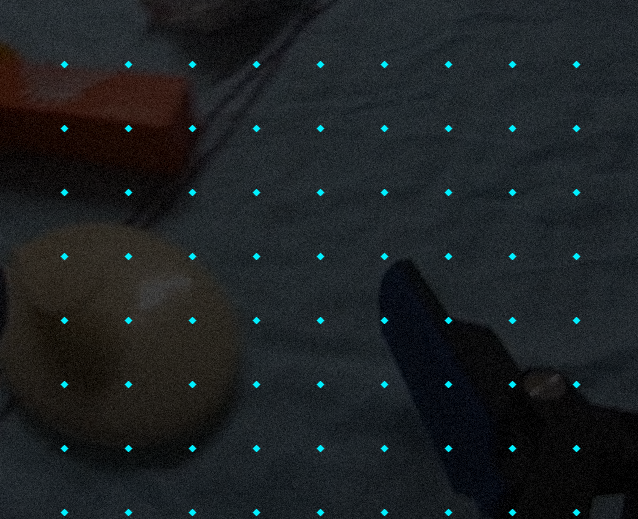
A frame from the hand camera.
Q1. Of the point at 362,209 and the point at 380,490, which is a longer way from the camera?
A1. The point at 362,209, by depth.

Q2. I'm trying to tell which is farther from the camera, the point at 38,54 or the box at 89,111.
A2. I'd go with the point at 38,54.

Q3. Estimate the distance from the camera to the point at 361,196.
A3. Depth: 7.0 inches.

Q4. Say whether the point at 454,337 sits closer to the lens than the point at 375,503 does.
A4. Yep

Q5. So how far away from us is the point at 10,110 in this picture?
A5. Its depth is about 6.7 inches.

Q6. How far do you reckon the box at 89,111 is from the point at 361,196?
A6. My estimate is 3.6 inches.

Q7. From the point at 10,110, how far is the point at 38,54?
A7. Looks like 2.9 inches.

